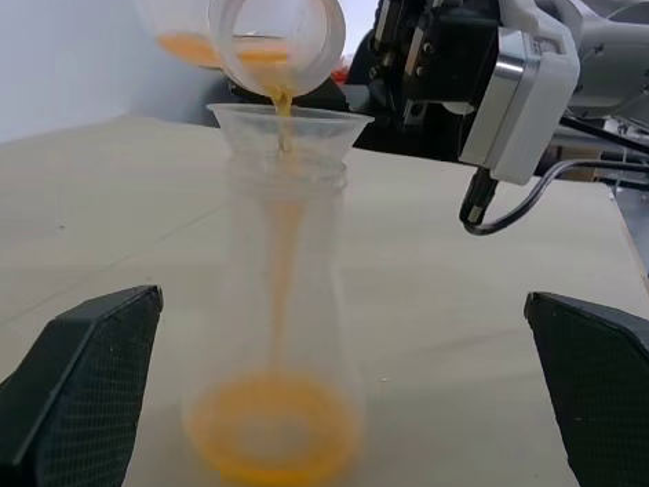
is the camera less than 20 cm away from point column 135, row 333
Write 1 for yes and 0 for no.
1
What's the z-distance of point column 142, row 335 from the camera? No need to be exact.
9 cm.
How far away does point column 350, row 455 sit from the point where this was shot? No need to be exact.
24 cm.
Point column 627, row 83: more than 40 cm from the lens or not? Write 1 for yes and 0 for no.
0
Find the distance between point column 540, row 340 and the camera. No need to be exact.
10 cm.
